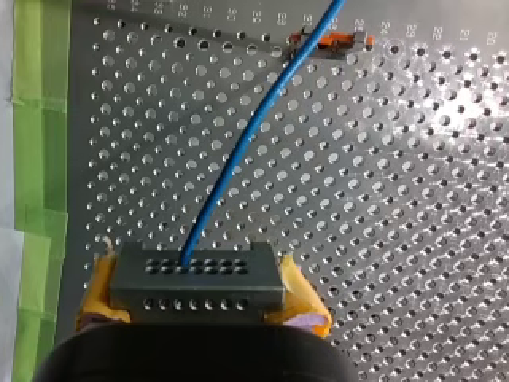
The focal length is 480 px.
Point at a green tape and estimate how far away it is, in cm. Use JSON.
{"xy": [43, 19], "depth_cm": 40.6}
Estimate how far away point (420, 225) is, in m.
0.411
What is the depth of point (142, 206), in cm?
43.9
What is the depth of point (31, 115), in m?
0.429
